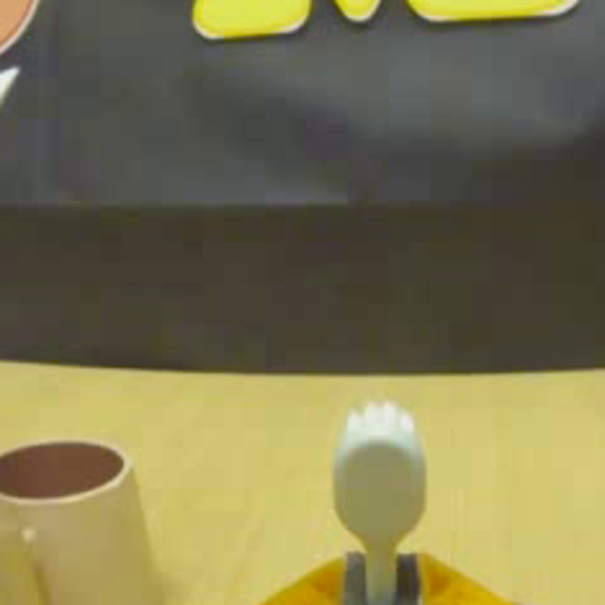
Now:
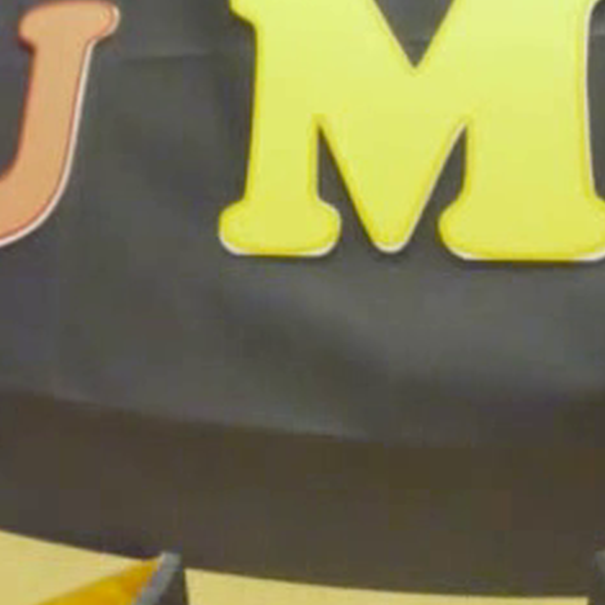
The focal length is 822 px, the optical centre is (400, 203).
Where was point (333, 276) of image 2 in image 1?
[305, 52]
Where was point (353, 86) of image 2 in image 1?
out of view
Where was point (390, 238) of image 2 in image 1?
[358, 6]
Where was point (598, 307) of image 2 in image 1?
[564, 61]
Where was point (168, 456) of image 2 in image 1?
[158, 250]
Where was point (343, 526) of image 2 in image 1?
[336, 302]
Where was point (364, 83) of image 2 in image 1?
out of view
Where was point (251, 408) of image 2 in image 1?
[236, 189]
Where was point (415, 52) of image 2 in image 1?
out of view
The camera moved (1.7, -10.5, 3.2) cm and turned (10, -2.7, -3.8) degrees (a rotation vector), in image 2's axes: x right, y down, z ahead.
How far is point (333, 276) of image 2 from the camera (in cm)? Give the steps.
Same point in image 1: (305, 52)
Lens distortion: too large to triangulate
Depth ≈ 73.3 cm
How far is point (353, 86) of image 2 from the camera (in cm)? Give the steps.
Same point in image 1: out of view, so can't triangulate
Depth ≈ 76.0 cm
